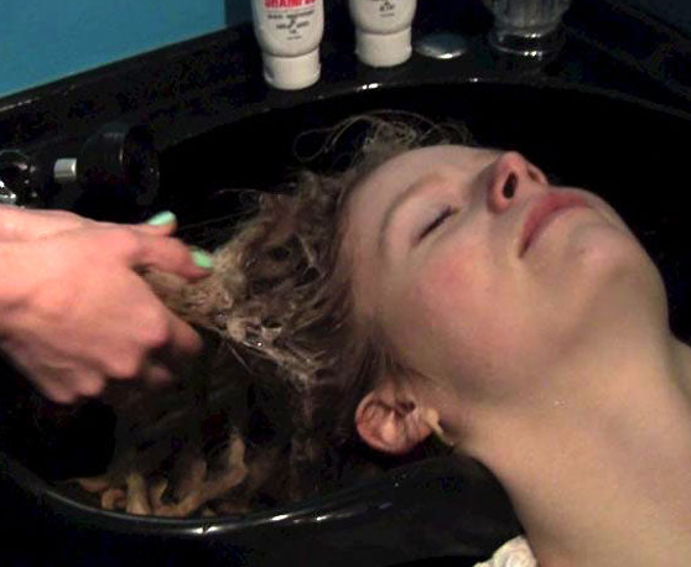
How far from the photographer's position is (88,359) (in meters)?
0.73

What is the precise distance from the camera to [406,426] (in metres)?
0.82

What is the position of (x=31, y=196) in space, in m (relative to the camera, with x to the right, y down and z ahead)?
(-0.28, -0.08, 0.88)

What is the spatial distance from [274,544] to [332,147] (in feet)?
1.73

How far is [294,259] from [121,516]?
362 mm

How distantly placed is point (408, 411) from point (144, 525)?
268 mm

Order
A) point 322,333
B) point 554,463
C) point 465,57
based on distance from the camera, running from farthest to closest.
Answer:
point 465,57, point 322,333, point 554,463

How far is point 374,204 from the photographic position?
0.87m

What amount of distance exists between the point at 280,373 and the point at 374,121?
11.8 inches

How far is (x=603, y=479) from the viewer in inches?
29.1

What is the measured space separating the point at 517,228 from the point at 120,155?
33 cm

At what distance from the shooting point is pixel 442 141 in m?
1.05

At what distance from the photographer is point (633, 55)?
3.42 ft

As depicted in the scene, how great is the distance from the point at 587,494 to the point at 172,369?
1.10ft

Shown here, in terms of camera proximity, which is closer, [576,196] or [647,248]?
[576,196]

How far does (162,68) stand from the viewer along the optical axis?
1.03 m

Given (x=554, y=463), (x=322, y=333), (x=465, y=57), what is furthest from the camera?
(x=465, y=57)

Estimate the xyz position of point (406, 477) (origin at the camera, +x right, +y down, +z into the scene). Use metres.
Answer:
(0.04, 0.12, 0.64)

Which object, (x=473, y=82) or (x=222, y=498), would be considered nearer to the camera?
(x=222, y=498)

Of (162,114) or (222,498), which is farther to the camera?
(162,114)

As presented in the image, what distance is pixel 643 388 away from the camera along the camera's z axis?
0.75 metres

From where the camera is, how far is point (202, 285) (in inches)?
33.1

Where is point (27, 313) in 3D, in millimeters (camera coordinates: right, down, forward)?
(-223, 21, 705)
